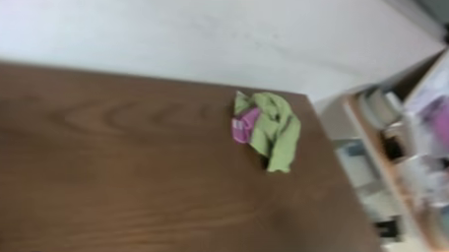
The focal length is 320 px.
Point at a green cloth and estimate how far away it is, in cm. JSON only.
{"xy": [277, 125], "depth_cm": 79.5}
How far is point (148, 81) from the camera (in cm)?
69.1
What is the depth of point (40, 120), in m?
0.50
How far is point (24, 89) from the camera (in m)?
0.51
